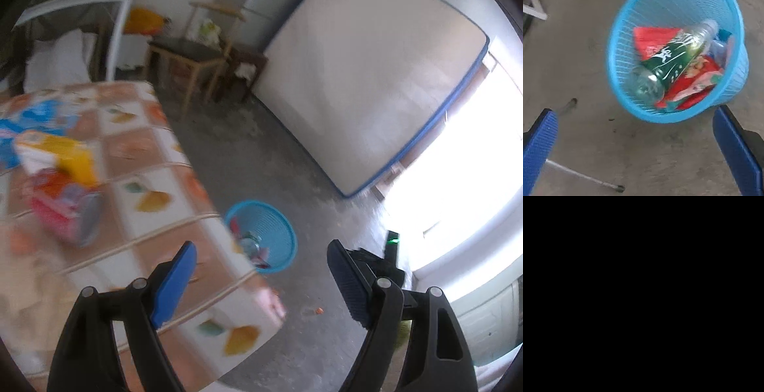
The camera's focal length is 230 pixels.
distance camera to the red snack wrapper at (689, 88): 385 mm
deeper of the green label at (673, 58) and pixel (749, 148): the green label at (673, 58)
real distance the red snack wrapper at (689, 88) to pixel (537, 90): 864 mm
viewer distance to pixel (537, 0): 1168 mm
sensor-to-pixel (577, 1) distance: 896 mm
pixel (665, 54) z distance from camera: 381 mm
